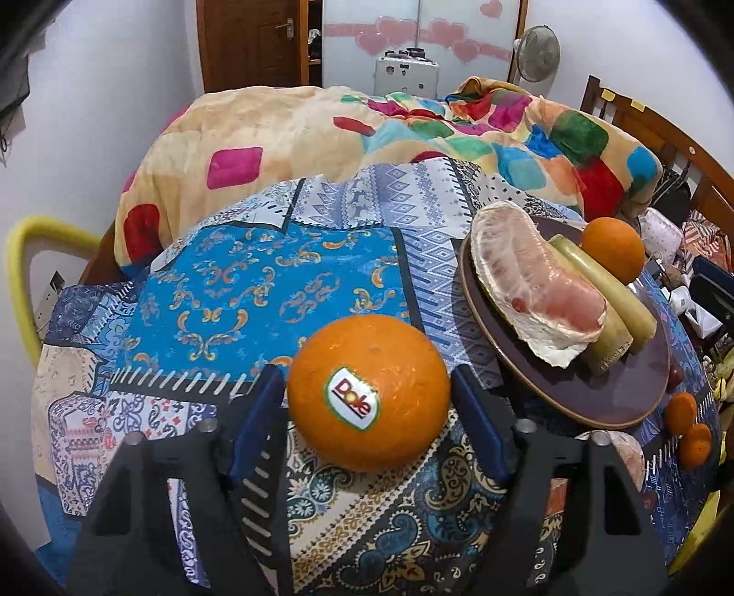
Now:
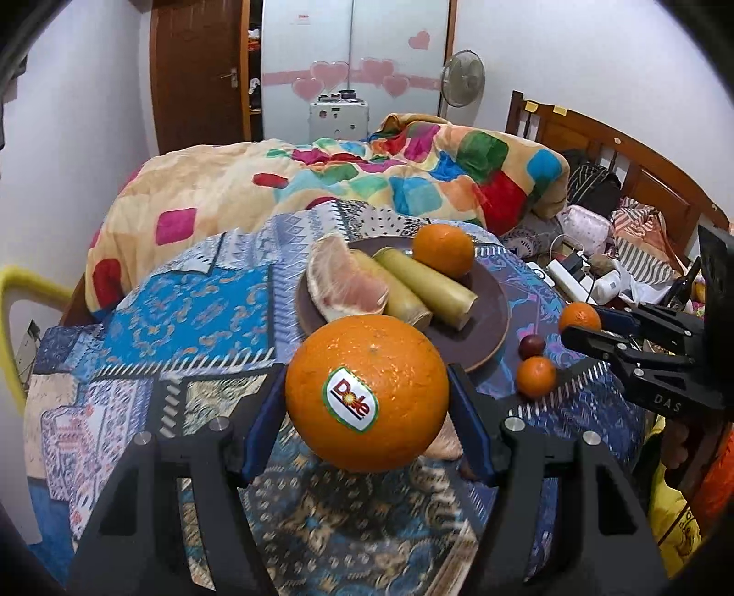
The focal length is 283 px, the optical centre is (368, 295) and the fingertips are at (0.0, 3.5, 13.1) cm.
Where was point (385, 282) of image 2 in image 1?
[594, 291]
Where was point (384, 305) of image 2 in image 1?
[603, 325]
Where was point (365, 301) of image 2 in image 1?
[579, 316]
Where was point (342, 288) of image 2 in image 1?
[544, 290]
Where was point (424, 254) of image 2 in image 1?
[599, 254]
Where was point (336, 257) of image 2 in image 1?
[524, 240]
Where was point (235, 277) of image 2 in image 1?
[336, 239]
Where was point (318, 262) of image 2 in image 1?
[490, 241]
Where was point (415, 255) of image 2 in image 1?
[590, 253]
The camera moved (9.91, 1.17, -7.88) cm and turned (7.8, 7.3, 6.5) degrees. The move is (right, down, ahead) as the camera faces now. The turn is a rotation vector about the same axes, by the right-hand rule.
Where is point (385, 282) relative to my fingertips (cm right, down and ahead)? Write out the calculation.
Same point in image 1: (594, 291)
Lens distortion: too large to triangulate
Depth by eye ≈ 20.8 cm
Right of the camera = (x − centre x) × depth / focal length = (385 − 368) × 20.8 / 283 = 1.2 cm
Down from the camera = (y − centre y) × depth / focal length = (282 − 295) × 20.8 / 283 = -1.0 cm
From the fingertips = (right, down, depth) − fingertips = (1.2, -1.0, 20.8) − (0.0, 3.5, 13.1) = (1.2, -4.5, 7.7) cm
Between the fingers? no
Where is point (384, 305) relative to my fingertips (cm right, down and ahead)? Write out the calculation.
Same point in image 1: (603, 325)
Lens distortion: too large to triangulate
Depth by eye ≈ 20.3 cm
Right of the camera = (x − centre x) × depth / focal length = (384 − 368) × 20.3 / 283 = 1.1 cm
Down from the camera = (y − centre y) × depth / focal length = (305 − 295) × 20.3 / 283 = 0.7 cm
From the fingertips = (right, down, depth) − fingertips = (1.1, 0.7, 20.3) − (0.0, 3.5, 13.1) = (1.1, -2.8, 7.2) cm
Between the fingers? no
